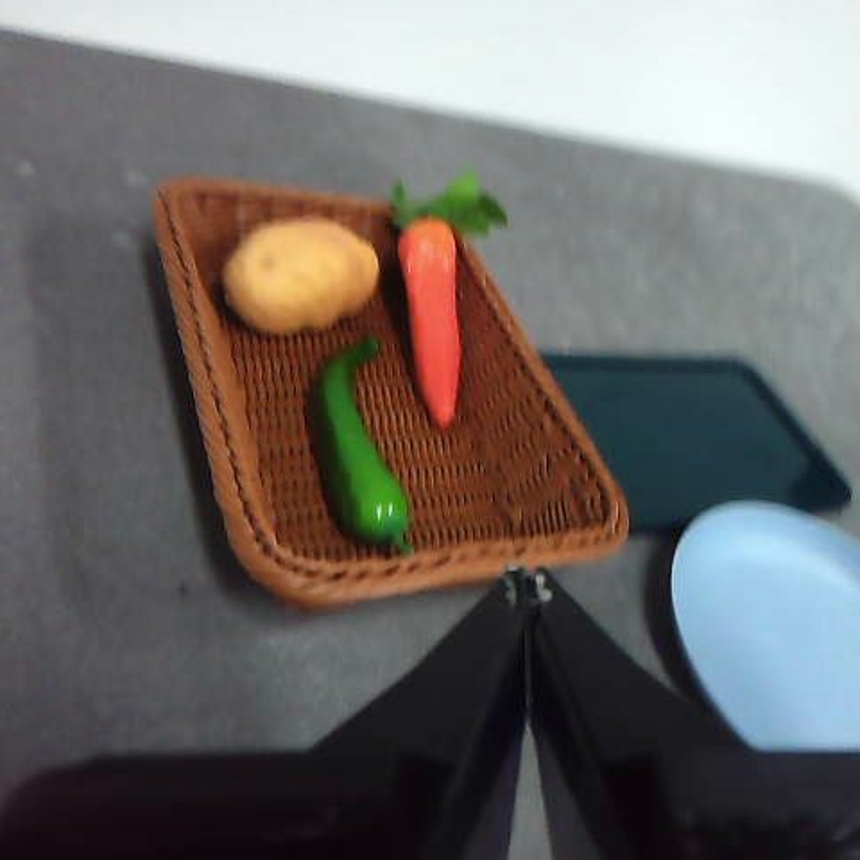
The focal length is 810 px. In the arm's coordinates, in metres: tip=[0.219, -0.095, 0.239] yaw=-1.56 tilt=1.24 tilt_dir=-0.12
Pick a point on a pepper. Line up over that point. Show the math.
Pepper: pixel (355, 455)
Where the gripper would land: below the picture
Error right in the picture ≈ -0.021 m
Error up in the picture ≈ 0.212 m
Picture right, in the arm's axes = (cos(yaw), sin(yaw)) = (cos(-1.56), sin(-1.56)) = (0.011, -1.000)
Picture up, in the arm's axes = (-sin(yaw), cos(yaw)) = (1.000, 0.011)
Move = error right · picture right + error up · picture up = -0.021 · (0.011, -1.000) + 0.212 · (1.000, 0.011) = (0.212, 0.023) m
Goal = tip + move = (0.219, -0.095) + (0.212, 0.023) = (0.431, -0.072) m
Distance to move = √(0.212² + 0.023²) = 0.213 m
Lined up already (within 0.02 m)? 0.213 ≥ 0.02, so no
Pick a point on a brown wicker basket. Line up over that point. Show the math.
Brown wicker basket: pixel (226, 448)
Where the gripper would land: below the picture
Error right in the picture ≈ -0.075 m
Error up in the picture ≈ 0.178 m
Picture right, in the arm's axes = (cos(yaw), sin(yaw)) = (cos(-1.56), sin(-1.56)) = (0.011, -1.000)
Picture up, in the arm's axes = (-sin(yaw), cos(yaw)) = (1.000, 0.011)
Move = error right · picture right + error up · picture up = -0.075 · (0.011, -1.000) + 0.178 · (1.000, 0.011) = (0.177, 0.077) m
Goal = tip + move = (0.219, -0.095) + (0.177, 0.077) = (0.396, -0.018) m
Distance to move = √(0.177² + 0.077²) = 0.193 m
Lined up already (within 0.02 m)? 0.193 ≥ 0.02, so no
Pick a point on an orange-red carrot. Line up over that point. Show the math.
Orange-red carrot: pixel (430, 312)
Where the gripper would land: below the picture
Error right in the picture ≈ 0.003 m
Error up in the picture ≈ 0.338 m
Picture right, in the arm's axes = (cos(yaw), sin(yaw)) = (cos(-1.56), sin(-1.56)) = (0.011, -1.000)
Picture up, in the arm's axes = (-sin(yaw), cos(yaw)) = (1.000, 0.011)
Move = error right · picture right + error up · picture up = 0.003 · (0.011, -1.000) + 0.338 · (1.000, 0.011) = (0.338, 0.001) m
Goal = tip + move = (0.219, -0.095) + (0.338, 0.001) = (0.557, -0.094) m
Distance to move = √(0.338² + 0.001²) = 0.338 m
Lined up already (within 0.02 m)? 0.338 ≥ 0.02, so no
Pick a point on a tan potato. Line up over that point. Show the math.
Tan potato: pixel (298, 275)
Where the gripper would land: below the picture
Error right in the picture ≈ -0.075 m
Error up in the picture ≈ 0.319 m
Picture right, in the arm's axes = (cos(yaw), sin(yaw)) = (cos(-1.56), sin(-1.56)) = (0.011, -1.000)
Picture up, in the arm's axes = (-sin(yaw), cos(yaw)) = (1.000, 0.011)
Move = error right · picture right + error up · picture up = -0.075 · (0.011, -1.000) + 0.319 · (1.000, 0.011) = (0.318, 0.079) m
Goal = tip + move = (0.219, -0.095) + (0.318, 0.079) = (0.537, -0.016) m
Distance to move = √(0.318² + 0.079²) = 0.328 m
Lined up already (within 0.02 m)? 0.328 ≥ 0.02, so no
